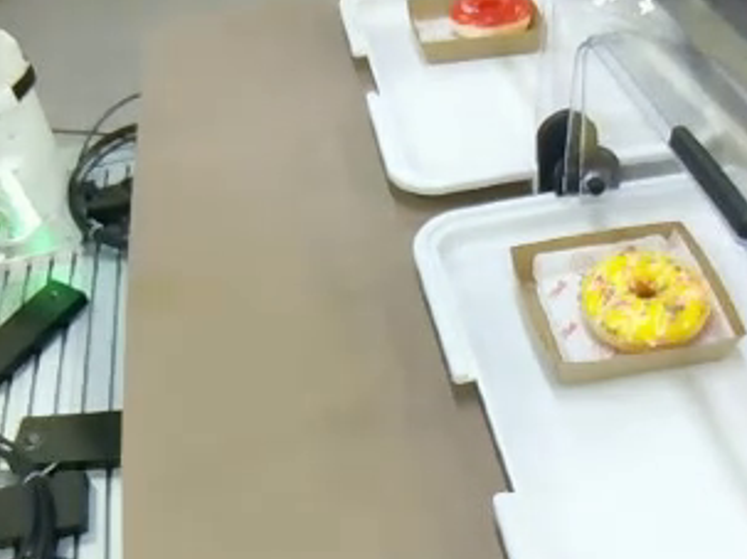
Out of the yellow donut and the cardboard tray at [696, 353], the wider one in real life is the cardboard tray.
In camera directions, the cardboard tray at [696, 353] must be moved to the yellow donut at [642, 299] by 1.3 inches to the left, 1.5 inches up and 0.9 inches forward.
